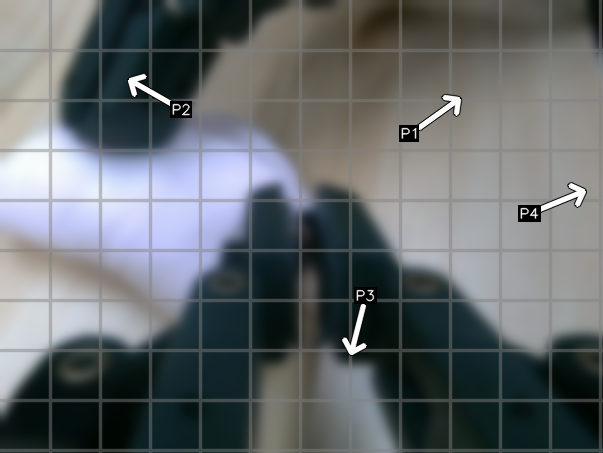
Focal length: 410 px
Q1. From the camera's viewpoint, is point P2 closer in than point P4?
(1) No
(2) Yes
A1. (2) Yes

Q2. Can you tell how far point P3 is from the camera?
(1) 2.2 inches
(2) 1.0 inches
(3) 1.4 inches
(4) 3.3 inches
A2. (4) 3.3 inches

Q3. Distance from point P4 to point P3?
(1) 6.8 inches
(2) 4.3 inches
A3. (2) 4.3 inches

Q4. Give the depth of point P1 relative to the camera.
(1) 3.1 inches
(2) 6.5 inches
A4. (2) 6.5 inches

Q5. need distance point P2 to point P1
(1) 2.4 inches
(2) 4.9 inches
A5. (2) 4.9 inches

